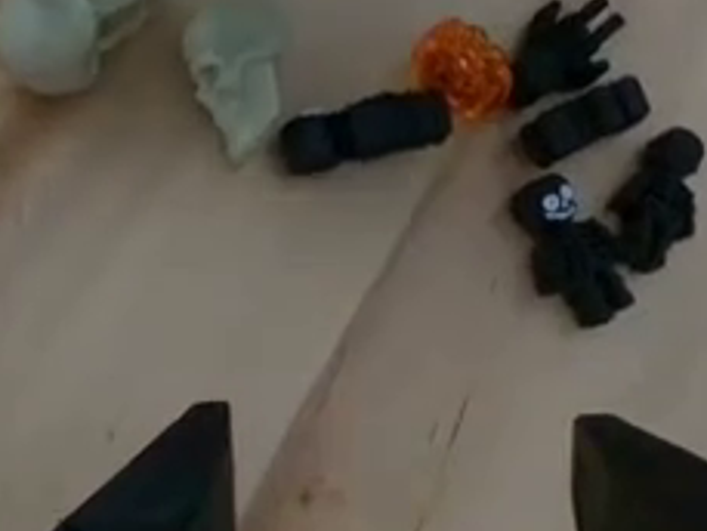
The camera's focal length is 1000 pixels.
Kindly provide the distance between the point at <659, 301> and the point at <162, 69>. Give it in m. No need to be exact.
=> Straight line: 0.13 m.
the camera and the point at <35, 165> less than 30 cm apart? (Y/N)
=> Y
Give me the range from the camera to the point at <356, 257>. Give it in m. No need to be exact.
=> Approximately 0.21 m.
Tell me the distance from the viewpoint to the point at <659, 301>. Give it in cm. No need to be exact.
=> The point at <659, 301> sits about 24 cm away.
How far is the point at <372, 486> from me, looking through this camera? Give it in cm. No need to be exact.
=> Close to 20 cm.
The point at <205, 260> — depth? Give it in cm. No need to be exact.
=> Approximately 20 cm.
